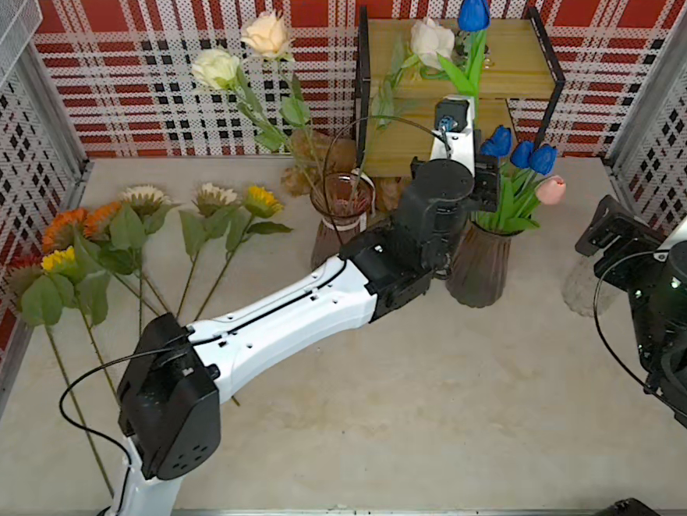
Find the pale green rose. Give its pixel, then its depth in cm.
(216, 67), 80.1 cm
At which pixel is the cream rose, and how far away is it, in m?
(269, 33), 0.780 m
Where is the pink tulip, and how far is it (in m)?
(550, 191), 0.769 m
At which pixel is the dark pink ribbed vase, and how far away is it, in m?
(481, 284), 0.961 m
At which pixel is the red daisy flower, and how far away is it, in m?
(20, 270), 1.008 m
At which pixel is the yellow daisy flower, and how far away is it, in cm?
(259, 201), 110.2 cm
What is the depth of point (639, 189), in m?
1.219
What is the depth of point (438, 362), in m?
0.955
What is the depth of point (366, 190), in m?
0.922
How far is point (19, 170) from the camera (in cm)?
106.8
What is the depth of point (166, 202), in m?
1.140
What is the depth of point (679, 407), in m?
0.470
